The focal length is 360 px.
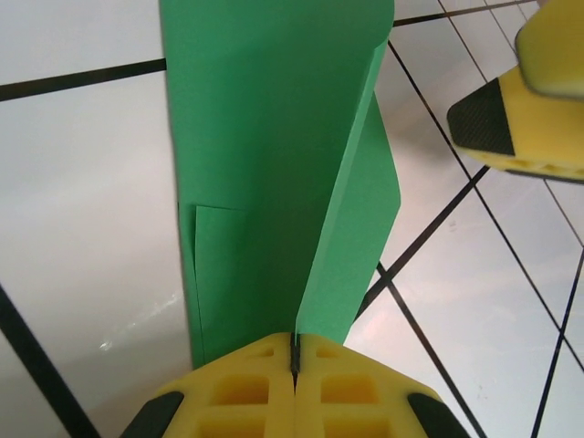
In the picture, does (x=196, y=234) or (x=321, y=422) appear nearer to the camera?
(x=321, y=422)

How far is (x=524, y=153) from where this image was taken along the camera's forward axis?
12.6 cm

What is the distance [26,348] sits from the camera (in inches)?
2.83

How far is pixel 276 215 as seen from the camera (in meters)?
0.115

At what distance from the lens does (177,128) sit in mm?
106

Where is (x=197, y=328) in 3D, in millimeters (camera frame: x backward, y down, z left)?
(-92, 27, 24)

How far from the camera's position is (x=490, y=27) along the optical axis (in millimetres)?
309

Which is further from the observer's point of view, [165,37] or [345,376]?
[165,37]

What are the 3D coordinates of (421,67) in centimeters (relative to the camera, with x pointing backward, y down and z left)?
(-20.9, -9.0, -7.6)

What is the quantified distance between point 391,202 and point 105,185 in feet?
0.351

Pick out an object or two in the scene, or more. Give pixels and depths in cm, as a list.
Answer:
- green paper (265, 164): 11.9 cm

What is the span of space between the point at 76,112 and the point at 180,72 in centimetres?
3.4

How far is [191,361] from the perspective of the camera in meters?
0.089

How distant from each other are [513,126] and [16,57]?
0.498 ft

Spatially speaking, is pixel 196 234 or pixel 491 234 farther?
pixel 491 234

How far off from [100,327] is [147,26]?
0.090 metres

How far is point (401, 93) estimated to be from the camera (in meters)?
0.187

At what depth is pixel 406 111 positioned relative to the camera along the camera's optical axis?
0.603ft
